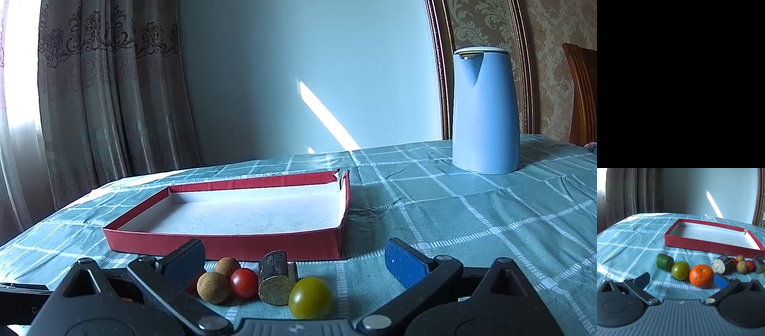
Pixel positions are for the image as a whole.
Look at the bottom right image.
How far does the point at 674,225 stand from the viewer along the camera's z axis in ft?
1.119

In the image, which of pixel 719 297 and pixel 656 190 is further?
pixel 656 190

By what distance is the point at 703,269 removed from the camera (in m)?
0.157

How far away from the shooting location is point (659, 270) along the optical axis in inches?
7.61

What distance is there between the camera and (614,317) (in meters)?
0.037

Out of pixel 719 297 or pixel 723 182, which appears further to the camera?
pixel 723 182

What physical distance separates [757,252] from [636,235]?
41.0 centimetres

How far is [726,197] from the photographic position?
903 mm

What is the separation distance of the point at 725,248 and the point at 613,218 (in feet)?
3.110

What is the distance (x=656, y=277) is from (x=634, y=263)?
0.071 meters

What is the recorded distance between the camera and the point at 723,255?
0.624ft

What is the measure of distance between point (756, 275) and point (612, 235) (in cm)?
51.5

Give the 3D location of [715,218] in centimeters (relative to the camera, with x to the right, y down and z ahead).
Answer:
(22.8, -21.8, 58.3)

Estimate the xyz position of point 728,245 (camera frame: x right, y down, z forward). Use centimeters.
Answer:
(12.0, -1.6, 22.5)

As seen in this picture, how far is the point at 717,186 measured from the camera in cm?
87.5

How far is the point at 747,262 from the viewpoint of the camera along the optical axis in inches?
7.60

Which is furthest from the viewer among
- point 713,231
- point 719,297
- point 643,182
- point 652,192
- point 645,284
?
point 652,192

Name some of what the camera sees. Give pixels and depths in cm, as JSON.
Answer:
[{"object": "dark cut stalk", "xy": [721, 264], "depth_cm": 17.8}, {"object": "empty red box", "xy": [712, 245], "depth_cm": 23.7}]
